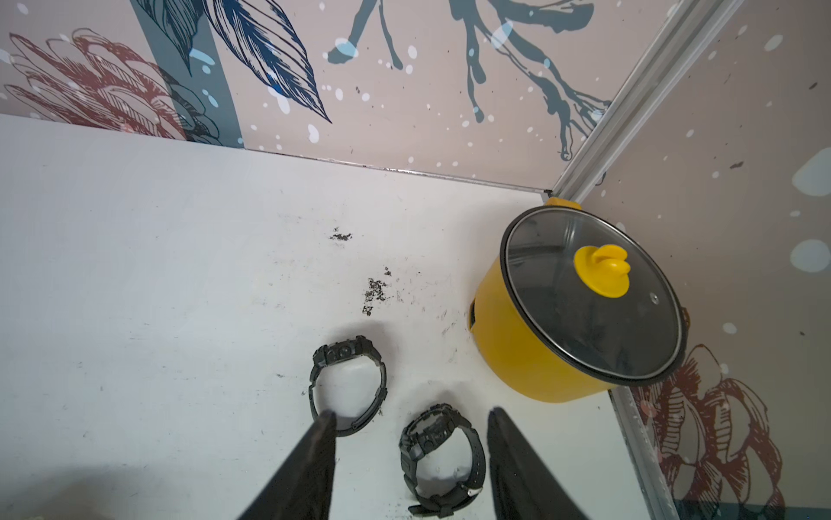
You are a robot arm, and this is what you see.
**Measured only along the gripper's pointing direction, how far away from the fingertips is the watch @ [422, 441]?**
4 inches.

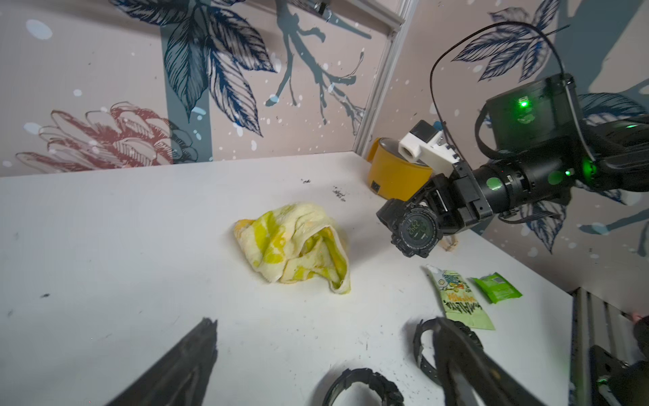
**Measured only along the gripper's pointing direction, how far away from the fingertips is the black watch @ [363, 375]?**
3 inches.

